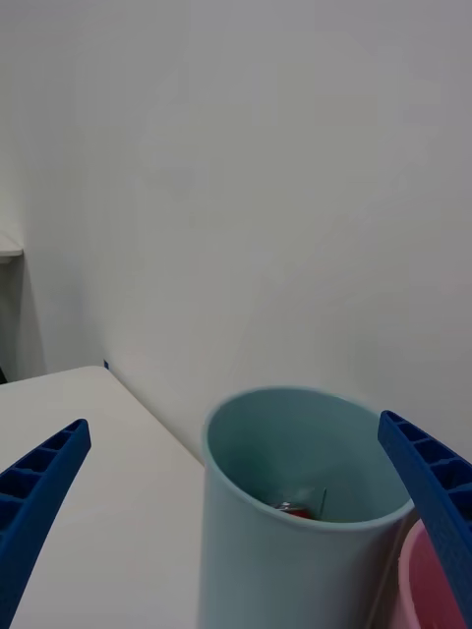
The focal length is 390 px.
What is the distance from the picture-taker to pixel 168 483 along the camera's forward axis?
21.19 inches

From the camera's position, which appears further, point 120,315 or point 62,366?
point 62,366

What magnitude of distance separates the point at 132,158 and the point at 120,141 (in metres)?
0.050

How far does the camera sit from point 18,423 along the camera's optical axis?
632 millimetres

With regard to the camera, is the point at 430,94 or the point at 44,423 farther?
the point at 44,423

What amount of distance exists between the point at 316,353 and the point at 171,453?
1.075ft

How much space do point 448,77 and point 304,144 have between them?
5.01 inches

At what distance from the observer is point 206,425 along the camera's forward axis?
0.301 m

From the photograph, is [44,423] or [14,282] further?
[14,282]

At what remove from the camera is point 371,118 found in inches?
12.10

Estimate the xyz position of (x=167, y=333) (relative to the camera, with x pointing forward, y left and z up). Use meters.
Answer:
(0.605, 0.100, -0.025)

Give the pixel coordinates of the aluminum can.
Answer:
(293, 509)

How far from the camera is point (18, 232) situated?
1.249 m

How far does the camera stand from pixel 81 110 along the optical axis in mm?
733

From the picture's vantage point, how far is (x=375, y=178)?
0.312 meters

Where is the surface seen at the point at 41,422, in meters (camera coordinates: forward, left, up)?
(0.641, 0.318, -0.175)

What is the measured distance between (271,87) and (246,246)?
0.525 feet

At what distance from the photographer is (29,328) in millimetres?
1305
